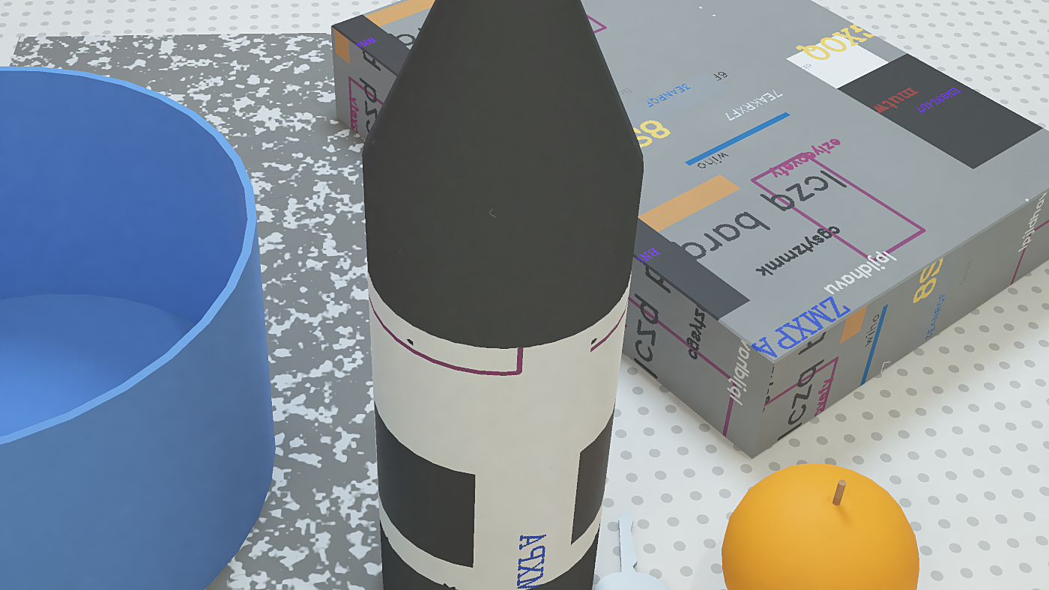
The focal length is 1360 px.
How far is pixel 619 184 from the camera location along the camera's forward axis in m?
0.351

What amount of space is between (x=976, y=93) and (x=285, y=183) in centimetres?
33.1

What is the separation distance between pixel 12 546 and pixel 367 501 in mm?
143

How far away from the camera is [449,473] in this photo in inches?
15.80

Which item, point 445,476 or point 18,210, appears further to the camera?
point 18,210

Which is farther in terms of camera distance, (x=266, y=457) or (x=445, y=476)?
(x=266, y=457)

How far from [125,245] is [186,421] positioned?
0.162 meters

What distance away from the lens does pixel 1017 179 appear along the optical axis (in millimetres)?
592

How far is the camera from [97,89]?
516mm

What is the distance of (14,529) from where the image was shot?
0.402 m

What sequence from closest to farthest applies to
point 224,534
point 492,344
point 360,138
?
point 492,344 < point 224,534 < point 360,138

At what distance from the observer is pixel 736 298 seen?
0.526 metres

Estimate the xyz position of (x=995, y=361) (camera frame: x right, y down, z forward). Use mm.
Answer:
(203, 29, 586)

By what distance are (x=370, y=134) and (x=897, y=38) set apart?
50.1 cm

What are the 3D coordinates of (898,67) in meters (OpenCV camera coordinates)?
(0.180, -0.109, 0.655)

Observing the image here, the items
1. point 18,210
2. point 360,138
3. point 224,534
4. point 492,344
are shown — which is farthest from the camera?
point 360,138

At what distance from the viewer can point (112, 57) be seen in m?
0.733

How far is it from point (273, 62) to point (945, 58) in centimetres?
37.4

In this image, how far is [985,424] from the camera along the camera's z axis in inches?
21.97

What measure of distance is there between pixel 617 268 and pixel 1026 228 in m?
0.301

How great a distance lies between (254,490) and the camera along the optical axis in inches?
19.47

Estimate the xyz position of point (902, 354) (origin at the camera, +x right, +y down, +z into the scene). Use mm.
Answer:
(161, 25, 581)
